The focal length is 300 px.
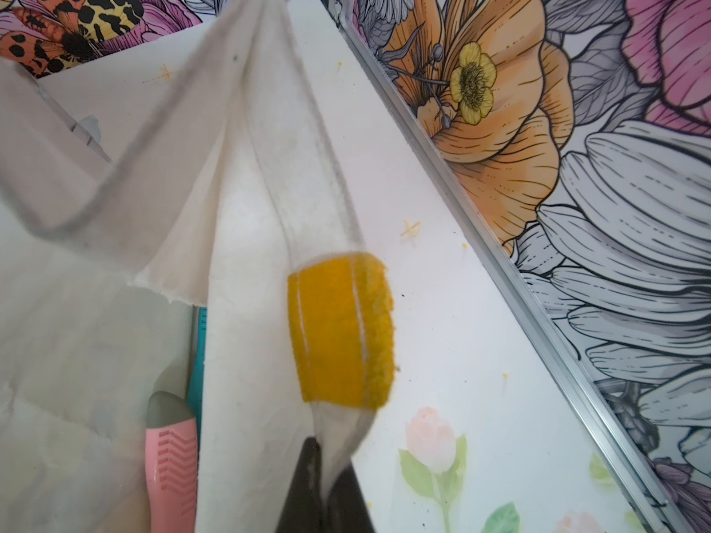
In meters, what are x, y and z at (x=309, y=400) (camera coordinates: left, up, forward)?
(0.016, -0.043, 0.099)

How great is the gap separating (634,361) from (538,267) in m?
0.107

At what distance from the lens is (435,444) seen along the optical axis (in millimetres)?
256

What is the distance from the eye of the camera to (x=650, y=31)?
204mm

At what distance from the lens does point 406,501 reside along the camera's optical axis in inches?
9.42

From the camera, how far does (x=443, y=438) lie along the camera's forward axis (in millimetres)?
258

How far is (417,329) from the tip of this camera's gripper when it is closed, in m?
0.201

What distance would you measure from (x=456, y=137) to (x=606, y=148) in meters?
0.152

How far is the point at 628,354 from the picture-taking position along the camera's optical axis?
0.972 feet

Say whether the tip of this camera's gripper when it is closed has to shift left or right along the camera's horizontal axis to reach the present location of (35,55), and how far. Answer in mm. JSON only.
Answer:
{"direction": "left", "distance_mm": 350}

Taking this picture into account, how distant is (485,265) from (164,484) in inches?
13.46

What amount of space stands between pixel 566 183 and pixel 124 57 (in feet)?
1.621

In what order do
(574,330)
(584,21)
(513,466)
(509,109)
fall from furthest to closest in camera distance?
(574,330) → (509,109) → (513,466) → (584,21)

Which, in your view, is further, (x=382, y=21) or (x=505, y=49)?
(x=382, y=21)

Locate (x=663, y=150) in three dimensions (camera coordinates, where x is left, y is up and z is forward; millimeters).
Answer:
(-196, 69, 220)

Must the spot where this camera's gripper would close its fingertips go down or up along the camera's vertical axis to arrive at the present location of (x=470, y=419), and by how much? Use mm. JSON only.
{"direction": "down", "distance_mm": 69}

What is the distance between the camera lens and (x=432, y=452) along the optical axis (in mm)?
253

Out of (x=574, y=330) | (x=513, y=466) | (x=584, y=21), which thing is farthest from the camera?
(x=574, y=330)

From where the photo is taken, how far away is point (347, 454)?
8.1 centimetres

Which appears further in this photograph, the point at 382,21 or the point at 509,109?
the point at 382,21

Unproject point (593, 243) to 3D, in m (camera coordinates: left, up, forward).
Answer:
(-0.202, 0.018, 0.283)

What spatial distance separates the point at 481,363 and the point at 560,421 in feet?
0.258

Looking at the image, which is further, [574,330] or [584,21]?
[574,330]

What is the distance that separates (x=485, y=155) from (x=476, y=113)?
0.136 ft

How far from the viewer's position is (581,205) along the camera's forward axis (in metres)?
0.278

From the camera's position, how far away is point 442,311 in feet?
0.957

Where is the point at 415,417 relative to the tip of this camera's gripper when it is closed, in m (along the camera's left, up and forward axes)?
(-0.060, -0.067, 0.167)
